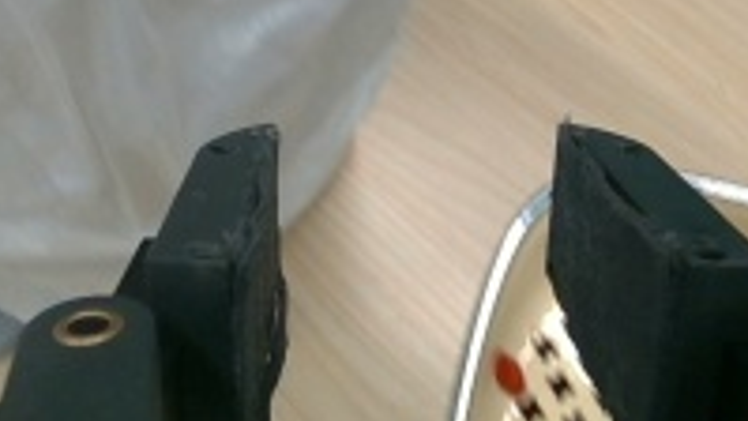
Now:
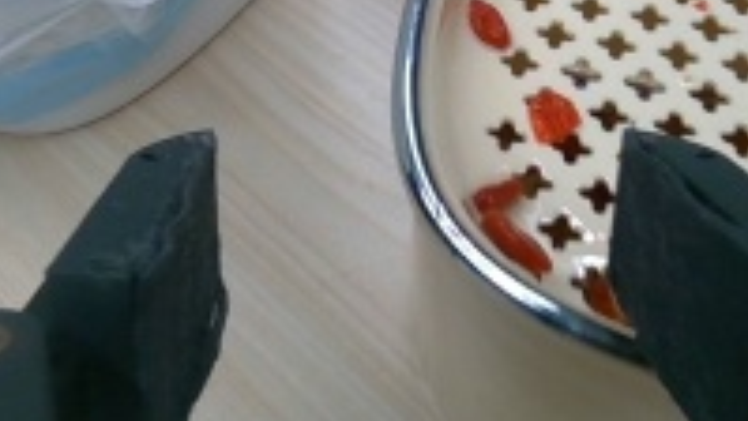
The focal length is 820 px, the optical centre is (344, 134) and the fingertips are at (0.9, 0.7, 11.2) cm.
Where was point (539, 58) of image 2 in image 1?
[546, 409]
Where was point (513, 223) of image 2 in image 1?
out of view
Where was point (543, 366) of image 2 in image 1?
out of view
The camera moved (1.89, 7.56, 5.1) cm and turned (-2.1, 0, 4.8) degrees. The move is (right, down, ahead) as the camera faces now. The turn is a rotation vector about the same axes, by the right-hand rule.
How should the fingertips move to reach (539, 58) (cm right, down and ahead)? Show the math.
In image 1: (546, 409)
Lens distortion: small
Without the rotation = (546, 409) rotated by (2.1, 0, -4.8) degrees = (565, 358)
Parallax in y = 358 − 58 = 300 px
Pixels from centre = 358 − 134 = 224 px
Depth = (focal length × move down − pixels from centre × move ahead) / parallax = (820 × 7.56 − 224 × 5.1) / 300 = (6199.2 − 1142.4) / 300 = 5056.8 / 300 = 16.9 cm
Right of the camera = (x − centre x) × depth / focal length = (539 − 344) × 16.9 / 820 = 4.0 cm
Down from the camera = (y − centre y) × depth / focal length = (58 − 134) × 16.9 / 820 = -1.6 cm
Offset = (right, down, depth) − fingertips = (4.0, -1.6, 16.9) − (0.9, 0.7, 11.2) = (3.1, -2.3, 5.7) cm
Between the fingers? no
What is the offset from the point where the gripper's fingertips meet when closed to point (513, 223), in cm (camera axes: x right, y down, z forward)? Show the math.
In image 1: out of view, so can't triangulate
Depth ≈ 13.9 cm
Right of the camera = (x − centre x) × depth / focal length = (513 − 344) × 13.9 / 820 = 2.9 cm
Down from the camera = (y − centre y) × depth / focal length = (223 − 134) × 13.9 / 820 = 1.5 cm
Offset = (right, down, depth) − fingertips = (2.9, 1.5, 13.9) − (0.9, 0.7, 11.2) = (2.0, 0.8, 2.7) cm
Between the fingers? no
